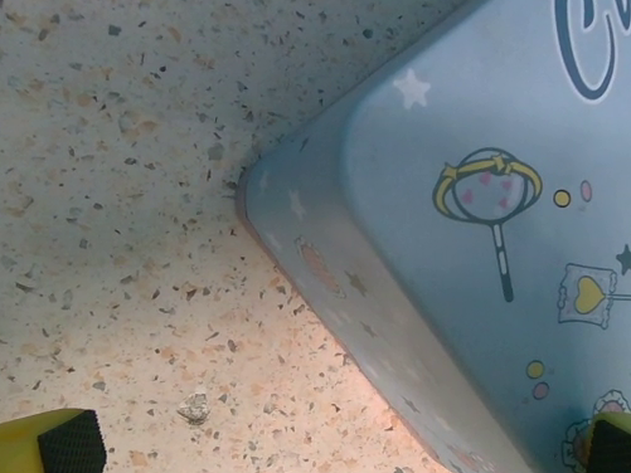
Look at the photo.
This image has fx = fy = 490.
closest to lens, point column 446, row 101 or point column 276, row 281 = point column 446, row 101
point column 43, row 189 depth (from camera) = 12.2 centimetres
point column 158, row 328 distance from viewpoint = 13.1 centimetres
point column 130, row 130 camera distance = 13.0 centimetres
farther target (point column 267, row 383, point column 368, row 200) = point column 267, row 383
